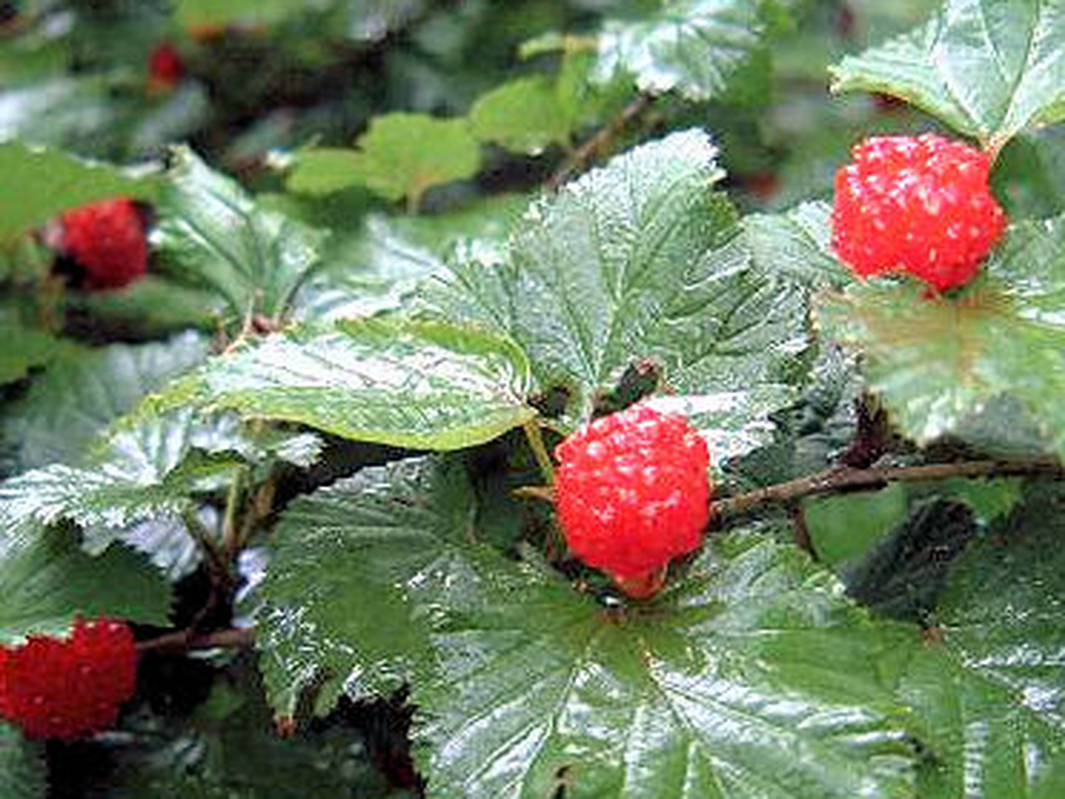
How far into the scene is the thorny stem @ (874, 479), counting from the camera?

Looks like 22.0cm.

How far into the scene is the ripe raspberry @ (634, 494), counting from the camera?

Looks like 19.9cm.

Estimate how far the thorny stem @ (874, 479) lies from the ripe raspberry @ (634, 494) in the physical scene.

The distance is about 3.2cm.

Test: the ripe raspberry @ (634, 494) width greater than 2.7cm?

No.

